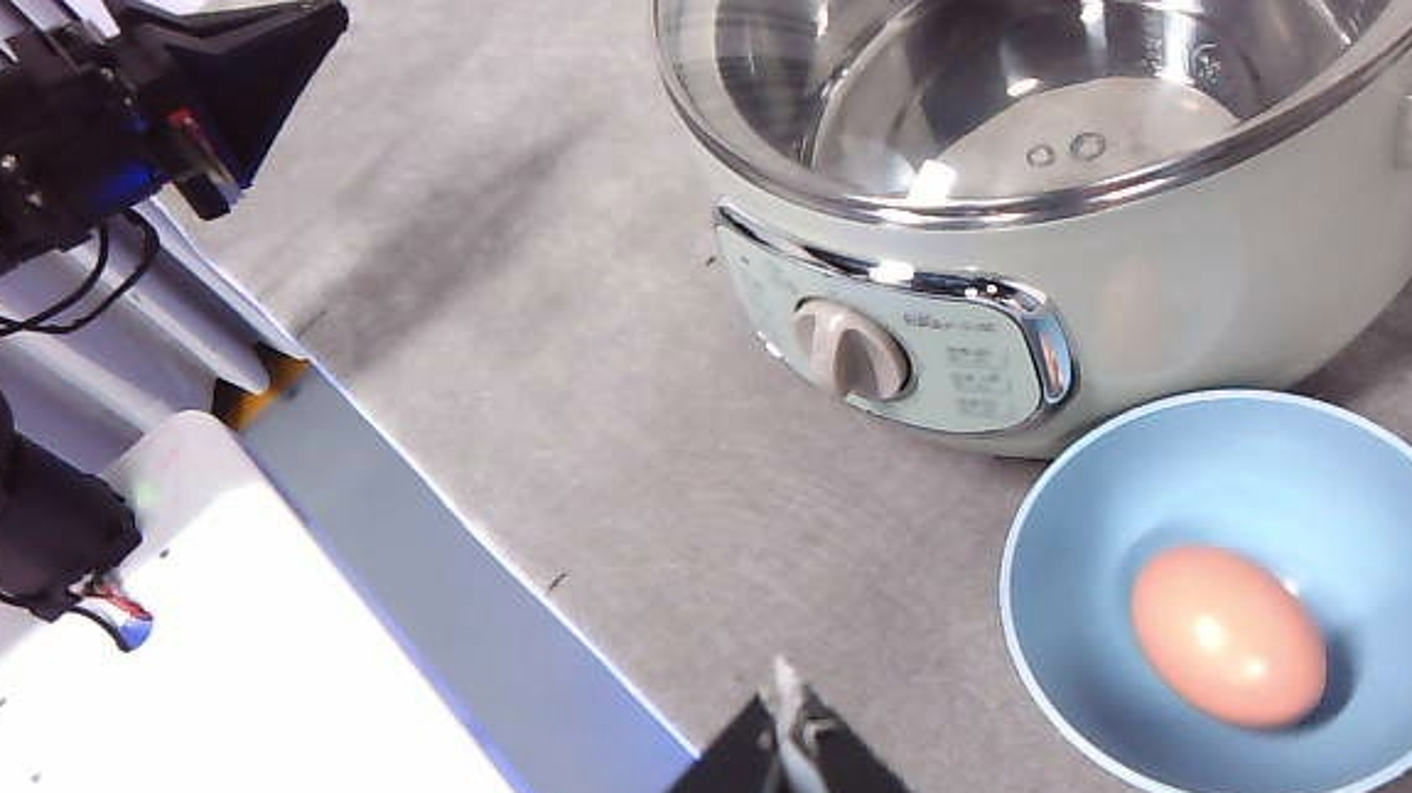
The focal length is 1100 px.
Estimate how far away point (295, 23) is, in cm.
42.8
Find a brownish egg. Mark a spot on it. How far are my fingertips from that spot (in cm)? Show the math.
Where the fingertips would meet: at (787, 718), depth ≈ 13.4 cm
Brownish egg: at (1229, 632), depth ≈ 30.4 cm
Ahead = object depth - fingertip depth = 30.4 - 13.4 = 17.0 cm
Right of the fingertips ≈ 12.1 cm
Down from the fingertips ≈ 0.9 cm
Distance = sqrt(ahead^2 + right^2 + down^2) = sqrt(17.0^2 + 12.1^2 + 0.9^2) = 20.9 cm
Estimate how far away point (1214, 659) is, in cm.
30.5
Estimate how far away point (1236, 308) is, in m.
0.30
